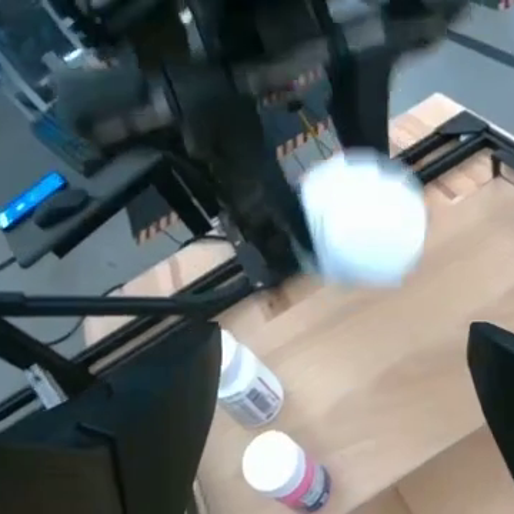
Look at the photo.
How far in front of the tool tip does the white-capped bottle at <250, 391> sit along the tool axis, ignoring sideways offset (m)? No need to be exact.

0.21 m

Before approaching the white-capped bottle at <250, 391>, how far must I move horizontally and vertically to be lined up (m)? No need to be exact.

left by 0.05 m, down by 0.17 m

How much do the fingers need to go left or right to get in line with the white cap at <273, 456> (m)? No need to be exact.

left by 0.03 m

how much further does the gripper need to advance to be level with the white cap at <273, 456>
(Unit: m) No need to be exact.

0.15 m

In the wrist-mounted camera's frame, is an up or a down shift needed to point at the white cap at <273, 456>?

down

